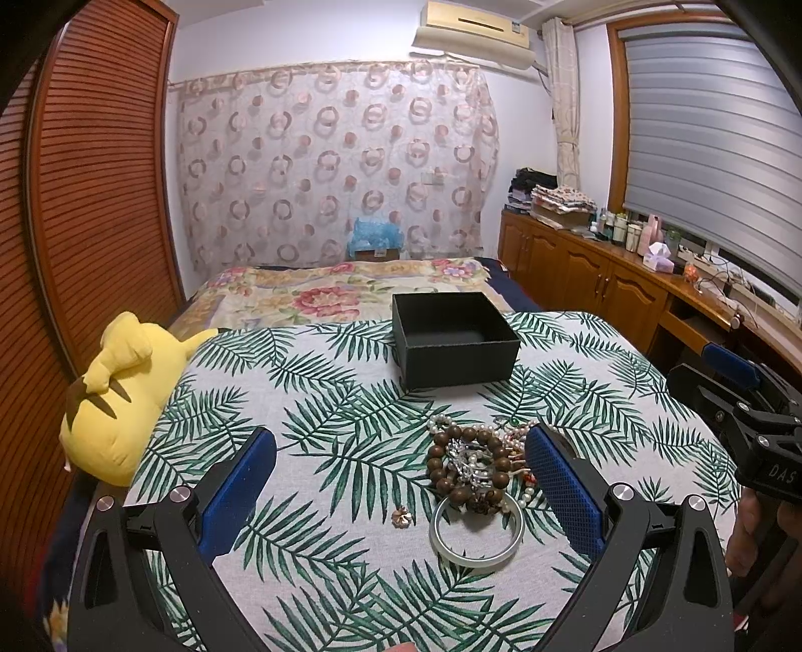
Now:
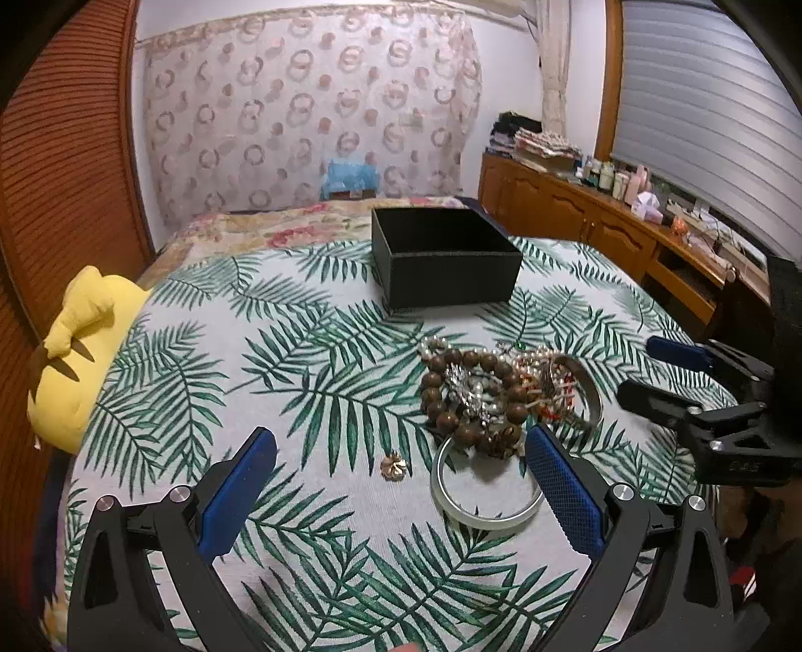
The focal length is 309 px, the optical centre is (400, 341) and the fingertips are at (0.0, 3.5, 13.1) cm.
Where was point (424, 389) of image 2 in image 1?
[430, 459]
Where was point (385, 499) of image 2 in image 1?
[394, 541]
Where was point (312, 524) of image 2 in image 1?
[336, 557]
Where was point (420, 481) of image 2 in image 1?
[422, 529]
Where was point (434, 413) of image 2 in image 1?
[435, 478]
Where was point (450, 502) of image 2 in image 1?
[443, 546]
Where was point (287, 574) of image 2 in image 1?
[314, 592]
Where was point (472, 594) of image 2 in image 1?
[456, 615]
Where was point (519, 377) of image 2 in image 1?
[508, 450]
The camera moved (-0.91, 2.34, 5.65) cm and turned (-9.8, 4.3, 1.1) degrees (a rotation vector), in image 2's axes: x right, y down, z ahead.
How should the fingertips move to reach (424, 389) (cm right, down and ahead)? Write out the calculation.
Same point in image 1: (430, 459)
Lens distortion: too large to triangulate
Depth ≈ 20.8 cm
Right of the camera = (x - centre x) · depth / focal length = (424 - 400) · 20.8 / 309 = 1.6 cm
Down from the camera = (y - centre y) · depth / focal length = (389 - 341) · 20.8 / 309 = 3.2 cm
From the fingertips = (right, down, depth) - fingertips = (1.6, 3.2, 20.8) - (0.0, 3.5, 13.1) = (1.6, -0.3, 7.7) cm
Between the fingers? no
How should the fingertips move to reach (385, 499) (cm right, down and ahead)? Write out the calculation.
Same point in image 1: (394, 541)
Lens distortion: too large to triangulate
Depth ≈ 15.8 cm
Right of the camera ≈ -0.8 cm
Down from the camera ≈ 8.9 cm
From the fingertips = (right, down, depth) - fingertips = (-0.8, 8.9, 15.8) - (0.0, 3.5, 13.1) = (-0.8, 5.4, 2.7) cm
Between the fingers? no
